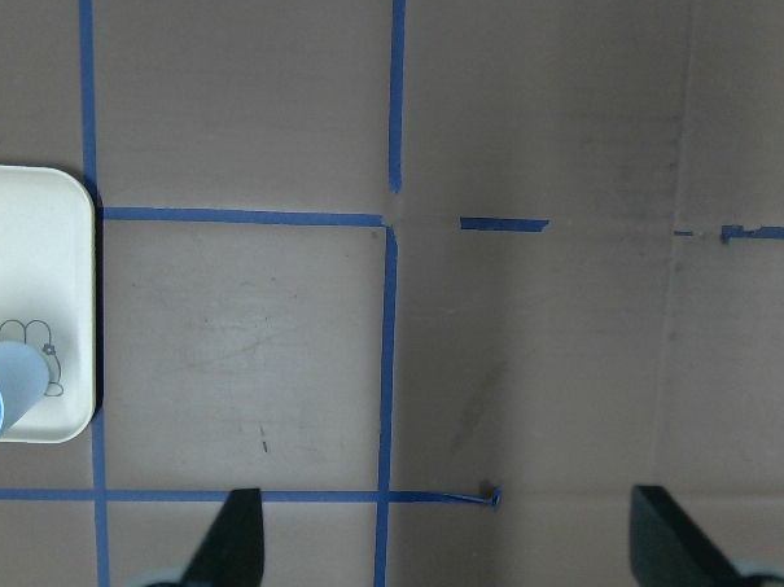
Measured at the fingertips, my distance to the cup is 41.2 cm.
